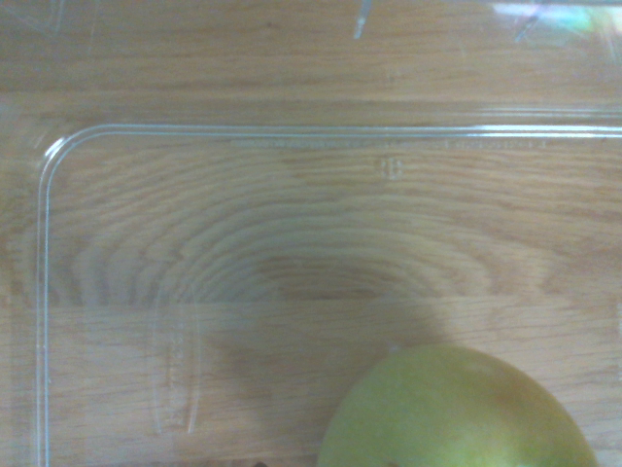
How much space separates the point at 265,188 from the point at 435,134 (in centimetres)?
5.2

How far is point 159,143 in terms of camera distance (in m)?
0.166

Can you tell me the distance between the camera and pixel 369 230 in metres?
0.169

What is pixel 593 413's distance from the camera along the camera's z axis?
171 mm

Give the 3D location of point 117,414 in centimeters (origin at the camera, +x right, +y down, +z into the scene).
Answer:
(-5.3, 5.1, 16.2)

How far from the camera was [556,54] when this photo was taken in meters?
0.174

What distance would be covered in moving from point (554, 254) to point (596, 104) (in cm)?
4.6

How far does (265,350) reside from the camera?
16.5 cm

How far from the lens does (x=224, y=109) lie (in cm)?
16.8

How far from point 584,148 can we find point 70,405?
162 millimetres

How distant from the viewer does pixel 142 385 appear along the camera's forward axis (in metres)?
0.163

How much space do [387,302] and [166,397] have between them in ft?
0.219

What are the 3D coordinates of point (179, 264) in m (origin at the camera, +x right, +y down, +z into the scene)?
(-0.037, 0.010, 0.165)

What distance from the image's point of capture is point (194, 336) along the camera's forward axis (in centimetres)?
16.5
